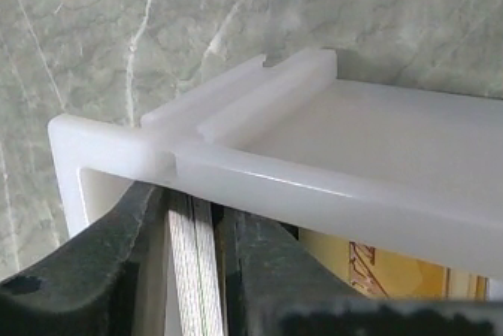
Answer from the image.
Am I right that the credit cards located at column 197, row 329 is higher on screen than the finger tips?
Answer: No.
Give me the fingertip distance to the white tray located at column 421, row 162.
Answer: ~4.8 cm.
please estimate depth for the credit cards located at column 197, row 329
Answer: ~16.1 cm.
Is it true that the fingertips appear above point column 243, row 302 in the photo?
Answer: Yes.
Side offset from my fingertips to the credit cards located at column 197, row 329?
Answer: 0.9 cm left.
